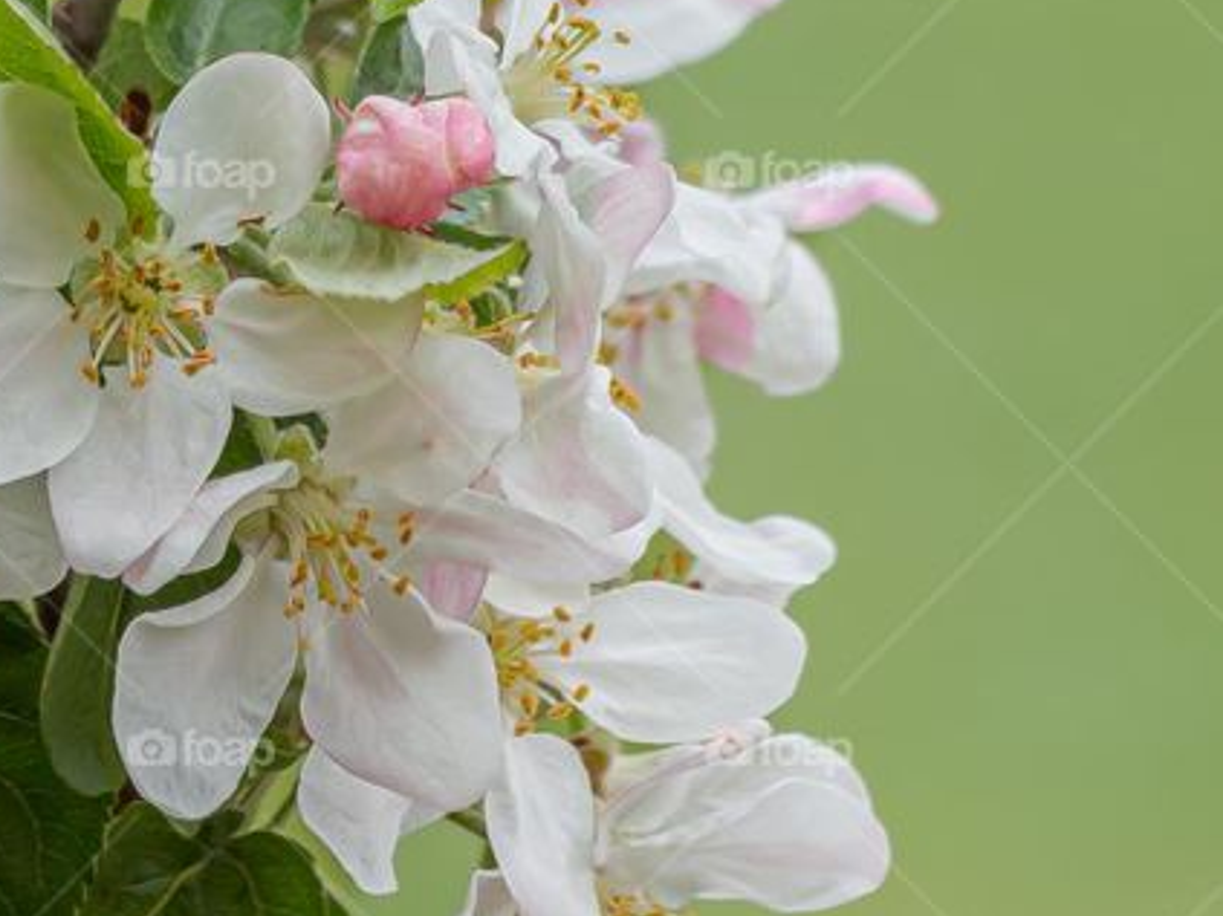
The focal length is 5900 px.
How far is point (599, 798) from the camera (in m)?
0.467
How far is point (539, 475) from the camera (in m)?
0.435
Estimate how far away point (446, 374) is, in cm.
42.3
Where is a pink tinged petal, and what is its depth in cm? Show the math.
Location: (203, 689)
Opposite edges: (154, 807), (261, 556)
Apparent span = √((261 − 154)² + (807 − 556)²) = 273 px
True span ≈ 2.0 cm
Depth = focal length × true span ÷ apparent span = 5900 × 2.0 ÷ 273 = 43.2 cm
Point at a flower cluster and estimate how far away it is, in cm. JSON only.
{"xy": [1, 235], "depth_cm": 43.3}
